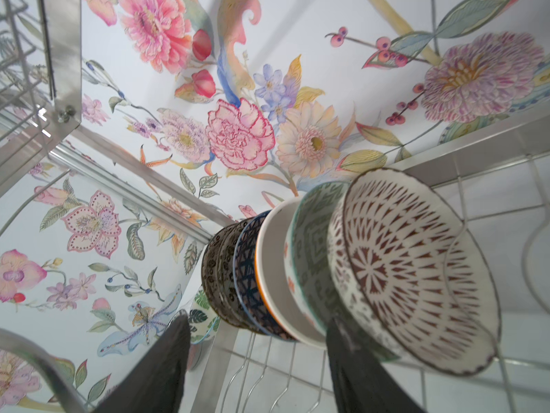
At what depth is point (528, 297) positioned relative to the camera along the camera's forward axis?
16.8 centimetres

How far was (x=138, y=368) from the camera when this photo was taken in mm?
65

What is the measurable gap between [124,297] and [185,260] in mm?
193

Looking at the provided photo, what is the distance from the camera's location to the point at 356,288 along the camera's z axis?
0.391ft

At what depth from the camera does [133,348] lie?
0.609 m

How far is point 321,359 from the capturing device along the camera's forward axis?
25.2 centimetres

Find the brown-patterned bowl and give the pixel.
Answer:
(413, 272)

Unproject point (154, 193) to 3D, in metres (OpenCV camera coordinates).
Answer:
(-0.362, -0.037, 0.659)

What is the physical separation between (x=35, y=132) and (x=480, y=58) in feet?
1.501

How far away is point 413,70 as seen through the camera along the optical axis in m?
0.257

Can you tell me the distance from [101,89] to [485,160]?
55.1 centimetres

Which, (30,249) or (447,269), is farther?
(30,249)

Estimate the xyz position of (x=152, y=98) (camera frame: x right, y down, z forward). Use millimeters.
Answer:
(-216, -177, 383)

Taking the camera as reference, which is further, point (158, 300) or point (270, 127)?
point (158, 300)

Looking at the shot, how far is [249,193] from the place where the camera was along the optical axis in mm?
521

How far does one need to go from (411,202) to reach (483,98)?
0.569 feet

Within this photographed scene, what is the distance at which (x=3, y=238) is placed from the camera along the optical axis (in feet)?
1.607

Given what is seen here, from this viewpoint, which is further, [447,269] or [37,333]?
[37,333]
